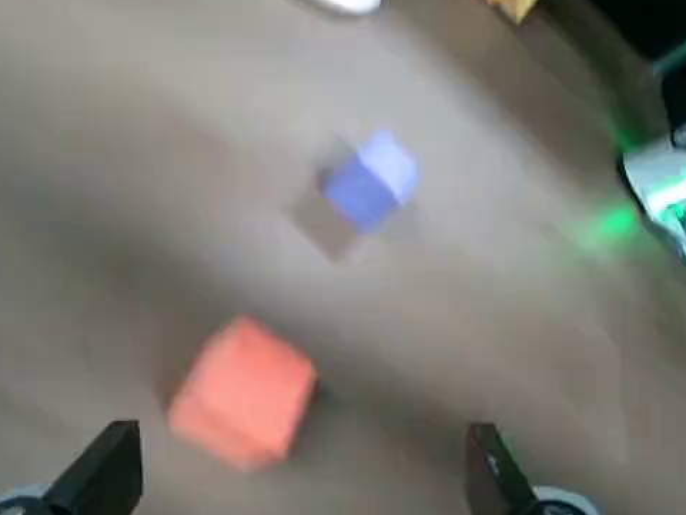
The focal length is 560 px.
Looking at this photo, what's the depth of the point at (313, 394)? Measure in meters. 0.435 meters
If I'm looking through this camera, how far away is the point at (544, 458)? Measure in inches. 22.0 inches
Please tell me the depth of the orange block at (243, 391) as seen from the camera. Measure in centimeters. 33.8 centimeters
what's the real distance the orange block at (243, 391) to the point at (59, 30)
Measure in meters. 0.331 meters
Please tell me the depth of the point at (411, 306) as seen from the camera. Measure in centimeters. 54.6 centimeters
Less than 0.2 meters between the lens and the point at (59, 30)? no
